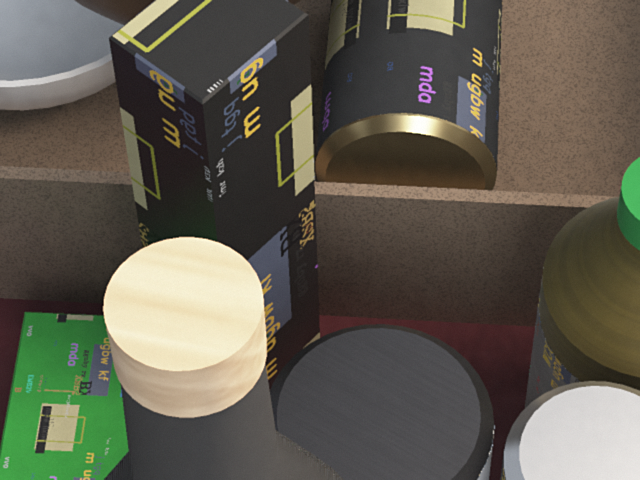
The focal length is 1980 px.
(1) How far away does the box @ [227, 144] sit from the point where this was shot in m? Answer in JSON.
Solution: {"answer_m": 0.563}
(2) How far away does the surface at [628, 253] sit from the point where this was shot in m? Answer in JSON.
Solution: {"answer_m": 0.576}
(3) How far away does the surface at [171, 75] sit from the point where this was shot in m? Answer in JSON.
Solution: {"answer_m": 0.544}
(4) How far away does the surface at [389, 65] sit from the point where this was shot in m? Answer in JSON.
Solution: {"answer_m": 0.708}
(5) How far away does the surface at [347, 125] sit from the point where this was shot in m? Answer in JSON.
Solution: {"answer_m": 0.701}
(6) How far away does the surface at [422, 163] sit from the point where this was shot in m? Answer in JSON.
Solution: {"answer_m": 0.709}
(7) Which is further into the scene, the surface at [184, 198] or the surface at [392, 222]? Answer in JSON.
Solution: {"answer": "surface at [392, 222]"}
